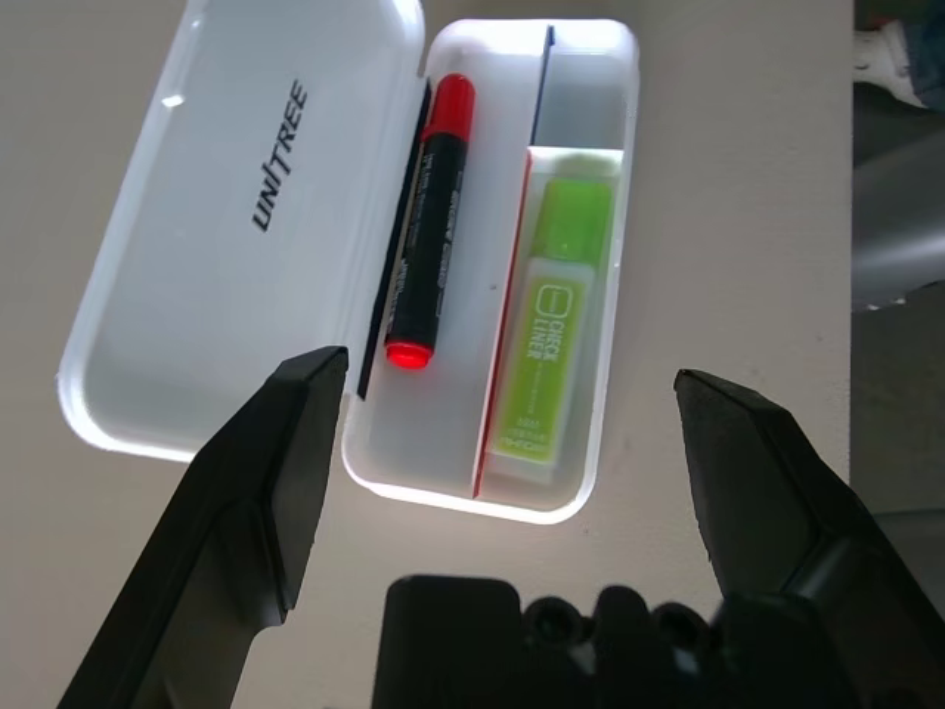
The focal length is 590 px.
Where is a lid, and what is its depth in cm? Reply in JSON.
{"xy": [241, 262], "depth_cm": 17.8}
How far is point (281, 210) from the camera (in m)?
0.192
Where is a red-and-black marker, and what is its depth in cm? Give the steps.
Pixel: (424, 262)
Opposite edges: (411, 217), (453, 225)
Apparent size = sqrt((453 - 411)**2 + (225 - 217)**2) = 43 px
Physical size ~ 1.6 cm
Depth = focal length * physical size / apparent size = 590 * 1.6 / 43 = 22.0 cm
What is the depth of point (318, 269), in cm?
20.3
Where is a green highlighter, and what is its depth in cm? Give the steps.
Pixel: (536, 383)
Opposite edges: (517, 476), (580, 181)
Apparent size = sqrt((580 - 517)**2 + (476 - 181)**2) = 302 px
Physical size ~ 11.0 cm
Depth = focal length * physical size / apparent size = 590 * 11.0 / 302 = 21.5 cm
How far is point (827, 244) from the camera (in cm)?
20.7
